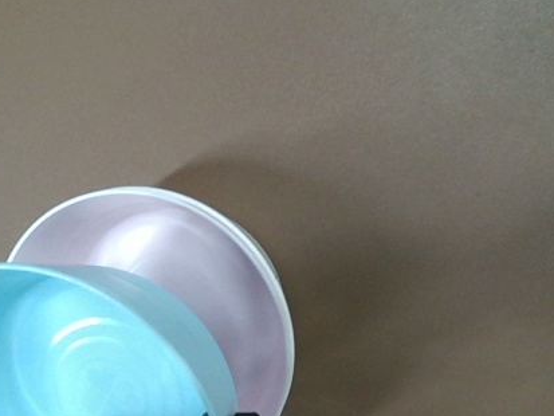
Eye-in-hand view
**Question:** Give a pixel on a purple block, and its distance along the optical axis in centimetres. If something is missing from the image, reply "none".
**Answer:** none

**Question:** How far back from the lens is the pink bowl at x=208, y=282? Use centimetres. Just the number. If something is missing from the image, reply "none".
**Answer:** 22.0

